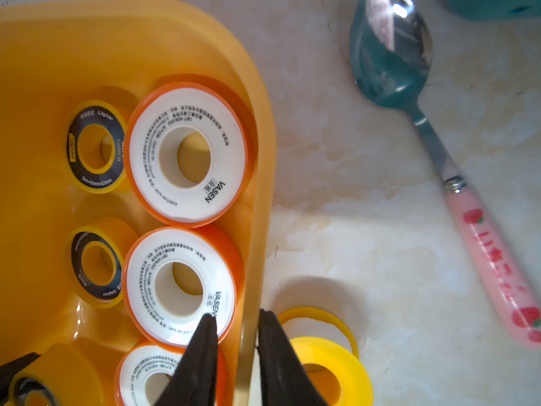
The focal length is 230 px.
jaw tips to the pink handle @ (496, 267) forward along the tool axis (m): 0.023
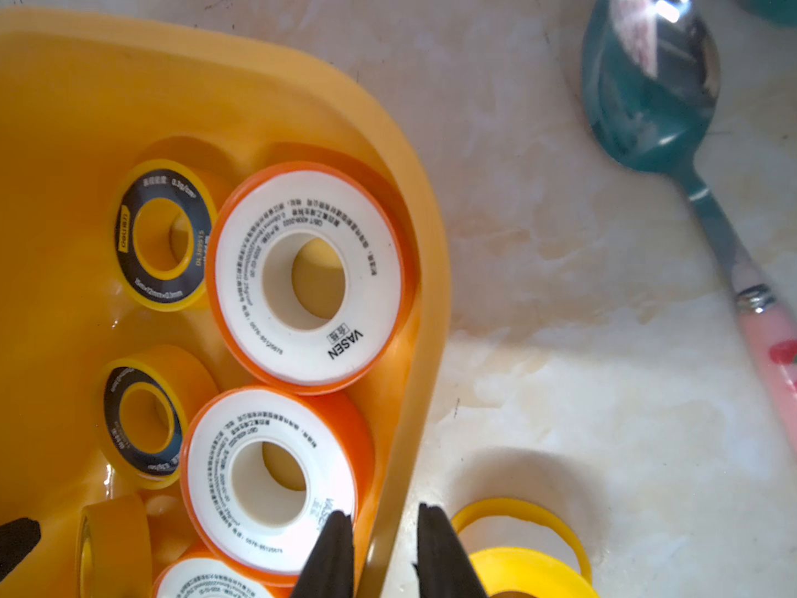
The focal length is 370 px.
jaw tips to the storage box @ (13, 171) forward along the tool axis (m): 0.071
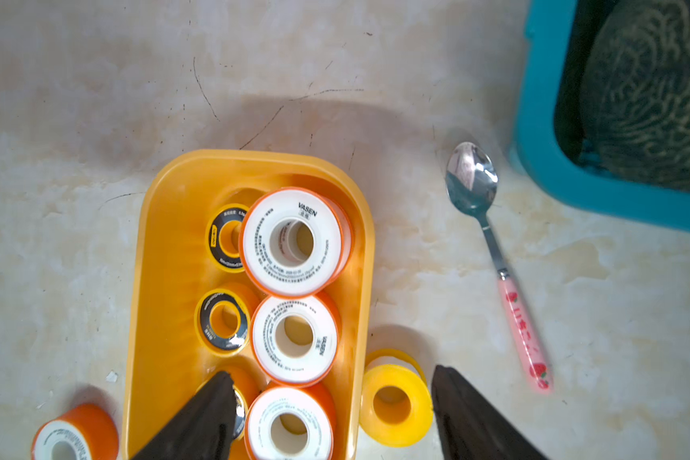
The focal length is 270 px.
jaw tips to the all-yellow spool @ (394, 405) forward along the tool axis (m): 0.076
